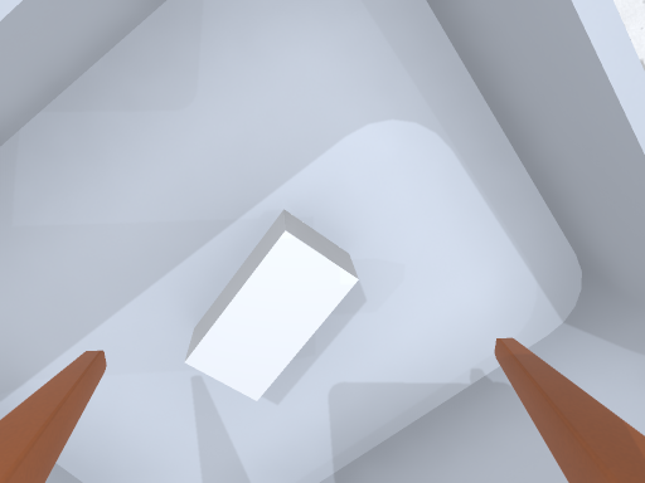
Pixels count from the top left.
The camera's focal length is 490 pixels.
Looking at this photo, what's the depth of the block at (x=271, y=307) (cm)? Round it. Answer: 16 centimetres
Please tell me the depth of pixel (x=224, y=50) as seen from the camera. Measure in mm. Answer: 149 millimetres
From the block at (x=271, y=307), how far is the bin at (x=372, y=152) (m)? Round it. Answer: 0.06 metres
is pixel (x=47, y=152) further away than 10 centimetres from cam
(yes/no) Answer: yes
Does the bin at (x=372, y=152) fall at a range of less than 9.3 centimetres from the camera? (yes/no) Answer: no
